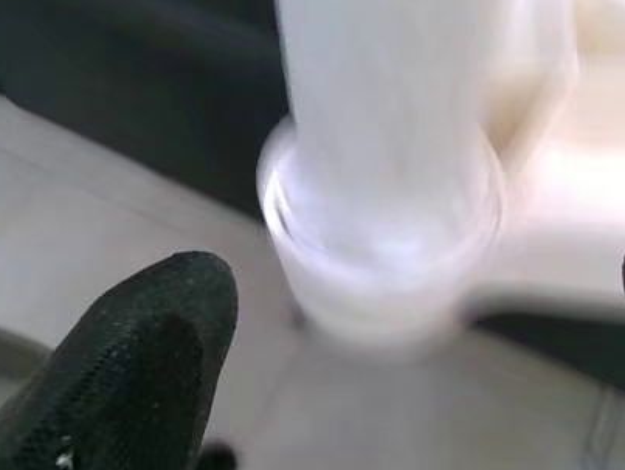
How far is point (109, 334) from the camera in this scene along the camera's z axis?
0.243ft

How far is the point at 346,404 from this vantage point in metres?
0.903

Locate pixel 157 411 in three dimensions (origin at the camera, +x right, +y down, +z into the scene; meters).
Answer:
(-0.018, 0.020, 0.076)

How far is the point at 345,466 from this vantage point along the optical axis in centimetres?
87.2

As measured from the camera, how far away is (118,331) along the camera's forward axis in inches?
2.95

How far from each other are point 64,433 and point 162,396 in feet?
0.045

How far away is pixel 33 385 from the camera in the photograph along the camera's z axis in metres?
0.070

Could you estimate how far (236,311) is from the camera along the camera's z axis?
0.105 m

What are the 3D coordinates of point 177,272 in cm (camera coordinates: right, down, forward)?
(-1.8, 0.5, 8.9)

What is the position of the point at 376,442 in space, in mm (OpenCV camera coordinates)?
(89, 284, 880)

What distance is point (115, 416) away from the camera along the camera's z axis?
0.069 meters

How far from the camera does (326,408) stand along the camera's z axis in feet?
2.956

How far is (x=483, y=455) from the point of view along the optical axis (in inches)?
34.01
